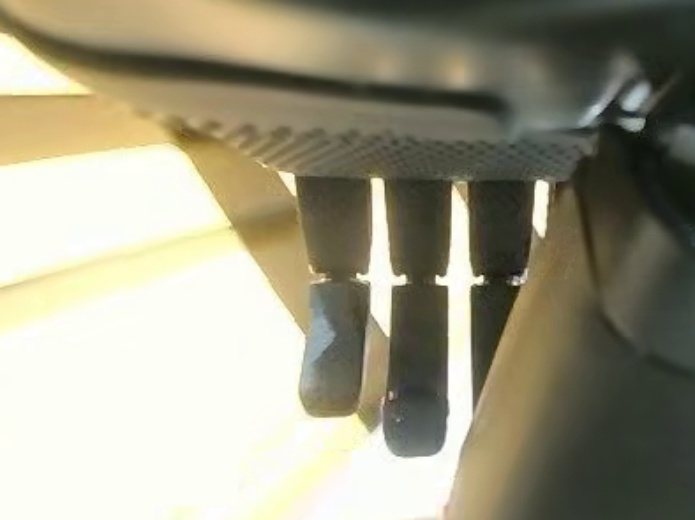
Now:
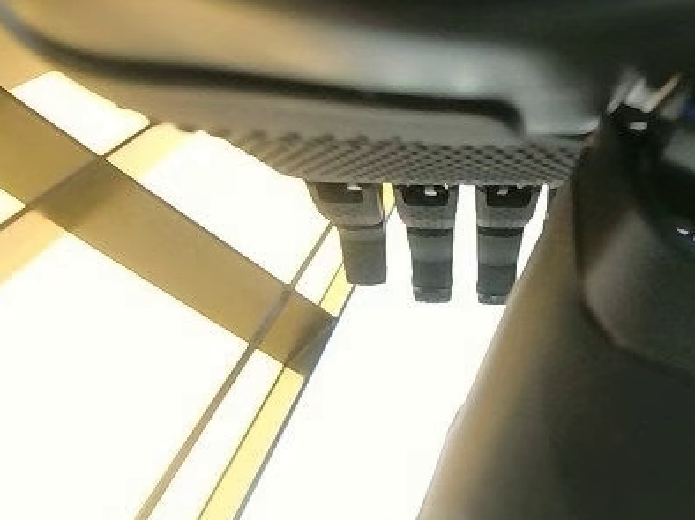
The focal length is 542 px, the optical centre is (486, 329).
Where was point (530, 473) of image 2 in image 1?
on the gripper
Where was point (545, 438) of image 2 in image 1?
on the gripper
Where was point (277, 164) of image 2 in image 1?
on the gripper
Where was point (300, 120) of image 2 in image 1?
on the gripper
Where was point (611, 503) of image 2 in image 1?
on the gripper
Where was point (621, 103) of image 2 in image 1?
on the gripper
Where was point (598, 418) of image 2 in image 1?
on the gripper
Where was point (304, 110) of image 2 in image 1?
on the gripper
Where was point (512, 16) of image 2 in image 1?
on the gripper
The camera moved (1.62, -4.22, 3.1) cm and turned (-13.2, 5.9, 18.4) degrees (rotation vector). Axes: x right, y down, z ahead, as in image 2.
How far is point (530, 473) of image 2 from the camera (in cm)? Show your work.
Same point in image 1: it moves with the camera, so can't triangulate
Depth by eye ≈ 6.9 cm
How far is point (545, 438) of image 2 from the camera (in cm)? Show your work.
Same point in image 1: it moves with the camera, so can't triangulate
Depth by eye ≈ 6.6 cm
